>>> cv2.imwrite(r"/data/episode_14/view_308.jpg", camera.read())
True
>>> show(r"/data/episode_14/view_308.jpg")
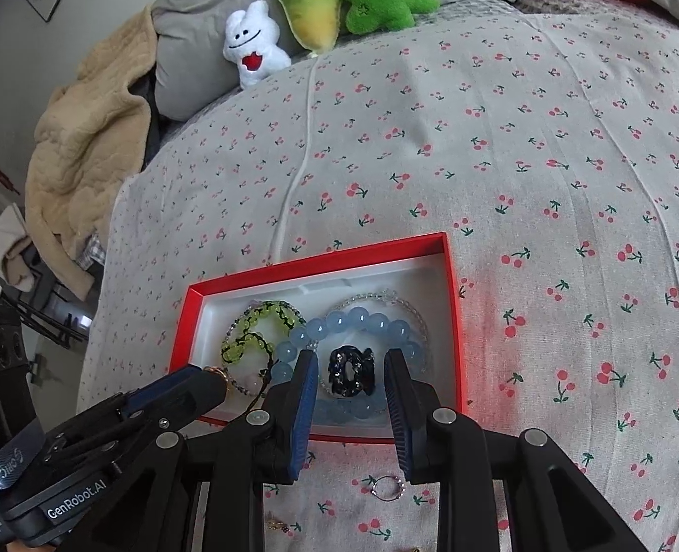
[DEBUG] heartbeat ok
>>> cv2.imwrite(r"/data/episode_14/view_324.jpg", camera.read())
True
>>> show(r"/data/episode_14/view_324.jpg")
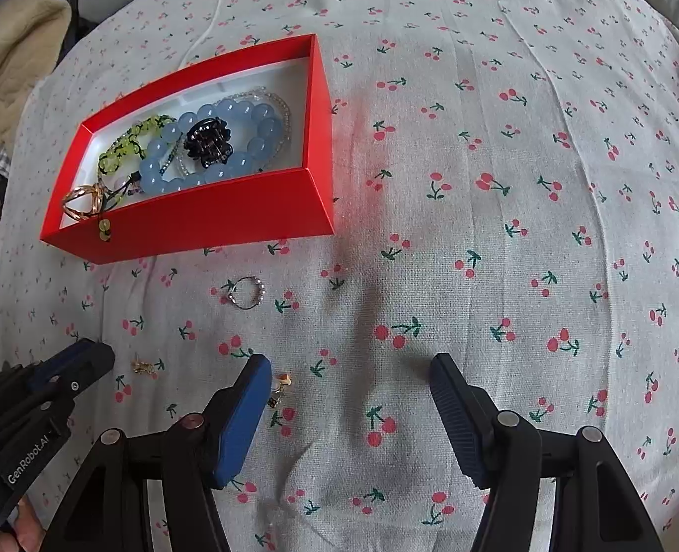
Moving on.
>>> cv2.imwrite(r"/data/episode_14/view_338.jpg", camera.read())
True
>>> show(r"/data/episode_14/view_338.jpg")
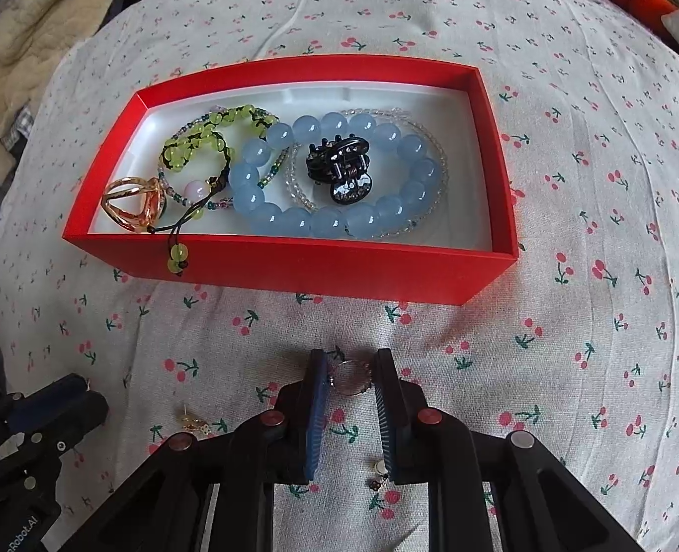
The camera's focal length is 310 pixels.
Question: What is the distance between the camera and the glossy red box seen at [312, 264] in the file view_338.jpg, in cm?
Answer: 9.7 centimetres

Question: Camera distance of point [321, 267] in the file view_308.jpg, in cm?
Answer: 17.1 centimetres

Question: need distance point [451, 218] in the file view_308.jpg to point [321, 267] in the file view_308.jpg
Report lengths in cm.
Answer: 9.4 centimetres

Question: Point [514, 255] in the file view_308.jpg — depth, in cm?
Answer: 16.4 centimetres

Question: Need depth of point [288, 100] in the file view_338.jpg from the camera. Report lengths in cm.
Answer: 12.5 centimetres

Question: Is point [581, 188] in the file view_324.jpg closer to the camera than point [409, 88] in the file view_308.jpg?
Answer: yes

